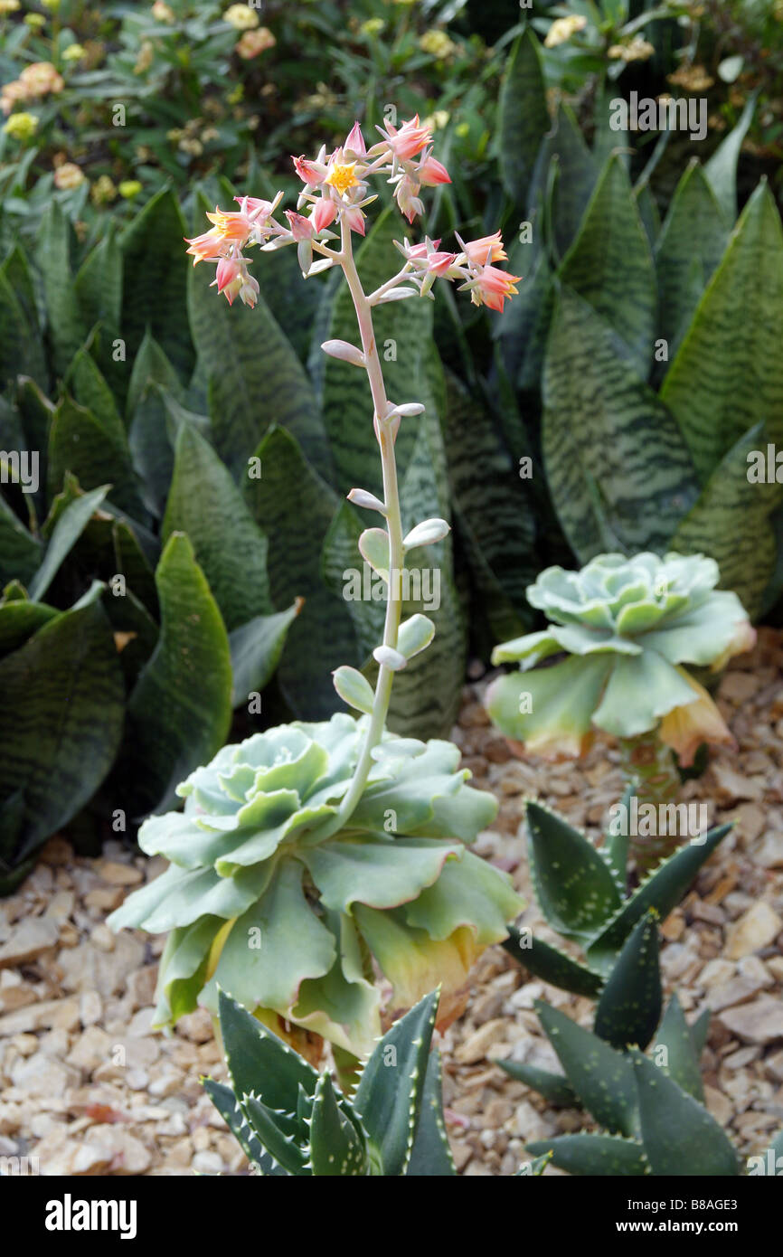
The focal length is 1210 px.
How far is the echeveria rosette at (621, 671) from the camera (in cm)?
117.1
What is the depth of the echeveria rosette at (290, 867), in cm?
87.7
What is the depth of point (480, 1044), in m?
1.20
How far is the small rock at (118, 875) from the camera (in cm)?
140.6
